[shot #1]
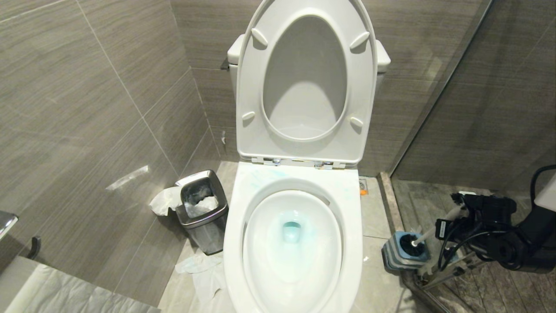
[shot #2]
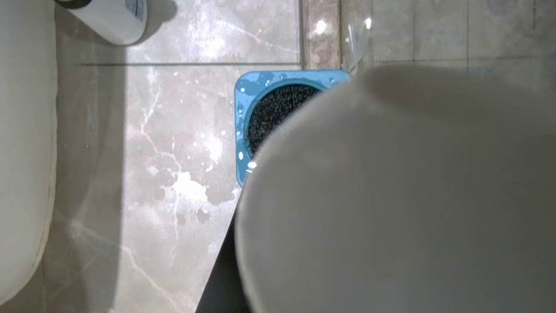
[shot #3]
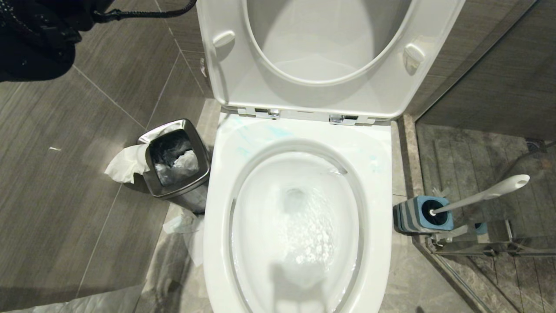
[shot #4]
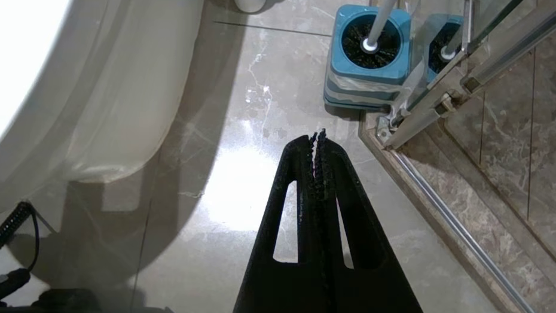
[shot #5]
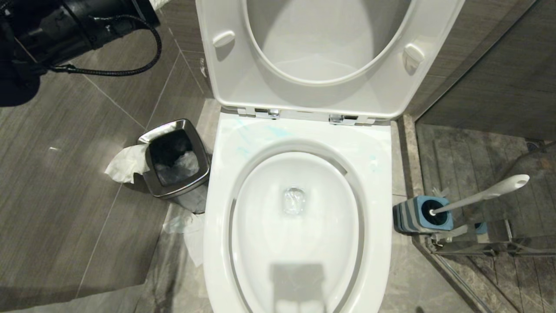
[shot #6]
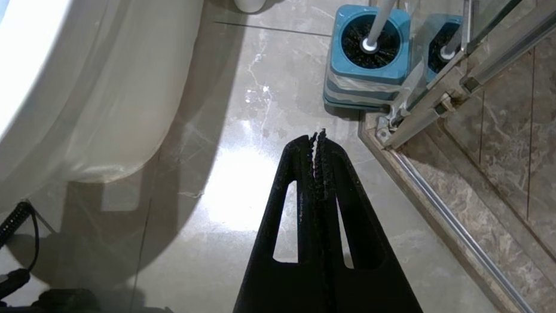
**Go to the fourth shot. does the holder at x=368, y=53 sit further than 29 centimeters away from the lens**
yes

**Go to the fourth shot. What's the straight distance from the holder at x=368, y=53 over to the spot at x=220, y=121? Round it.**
28 centimeters

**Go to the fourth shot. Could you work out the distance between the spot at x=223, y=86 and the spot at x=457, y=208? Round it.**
43 centimeters

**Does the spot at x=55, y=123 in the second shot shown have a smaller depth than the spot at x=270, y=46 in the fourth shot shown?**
yes

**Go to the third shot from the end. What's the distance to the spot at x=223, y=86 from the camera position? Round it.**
68 centimeters

